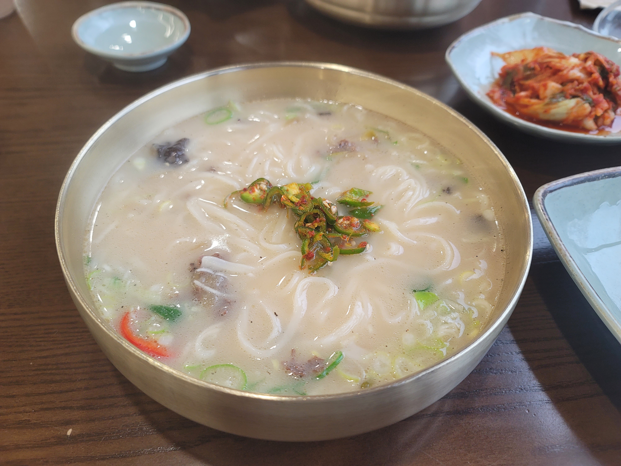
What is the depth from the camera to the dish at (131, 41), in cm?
38.6
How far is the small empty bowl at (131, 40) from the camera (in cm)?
38.6
